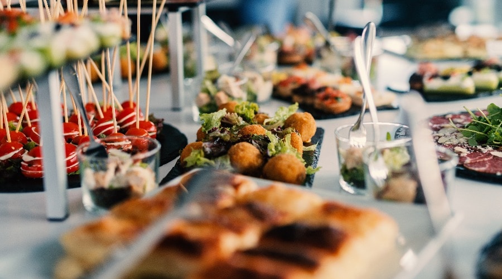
**Question:** What is the distance between the metal spoon in glass @ (376,155) and the glass cup with salad @ (356,153), measured point to point?
**Answer:** 35 millimeters

**Question:** What gripper opening do I need for the glass cup with salad @ (356,153)?
**Answer:** 62 millimeters

**Question:** How long is the metal spoon in glass @ (376,155) physically?
**Answer:** 130 millimeters

**Question:** Where along the depth axis is the shot glass of salad @ (406,172), counting from the camera?
**Answer:** 624 millimeters

**Question:** quick check: the metal spoon in glass @ (376,155) or the appetizer platter @ (256,144) closer to cam?
**Answer:** the metal spoon in glass

**Question:** How long is the shot glass of salad @ (406,172)?
**Answer:** 73 millimeters

